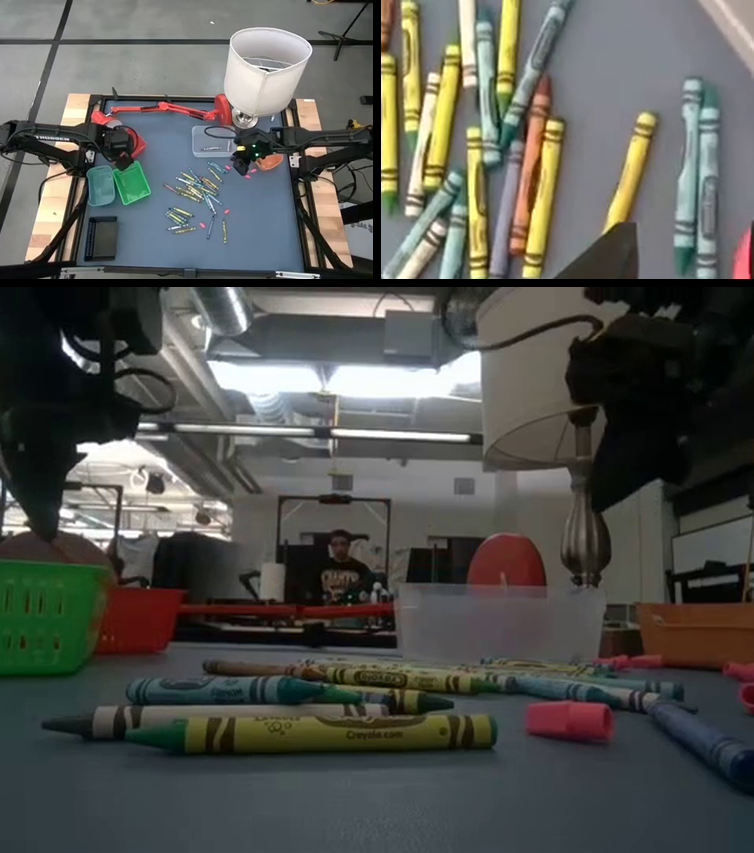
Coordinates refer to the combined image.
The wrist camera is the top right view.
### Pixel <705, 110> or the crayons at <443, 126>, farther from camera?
the crayons at <443, 126>

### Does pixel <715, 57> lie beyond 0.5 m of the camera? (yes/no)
no

